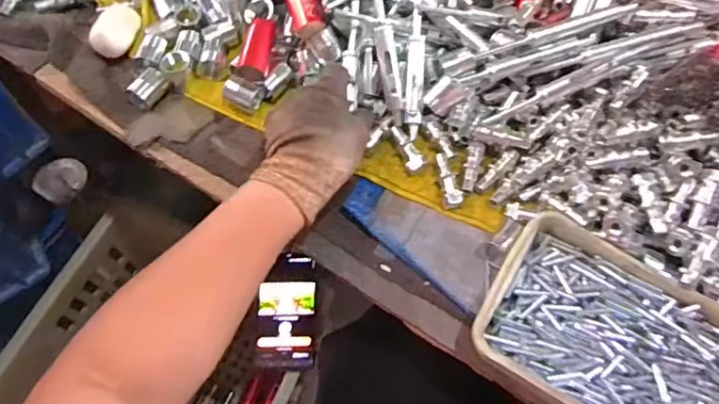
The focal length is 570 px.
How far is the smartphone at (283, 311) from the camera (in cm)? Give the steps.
Edges: (289, 251), (286, 369)
Real size across the line of sight ≈ 15.3 cm
Apparent size = sqrt((289 - 286)^2 + (369 - 251)^2) = 118 px
Distance from the camera = focal length * real size / apparent size = 570 * 15.3 / 118 = 73.9 cm
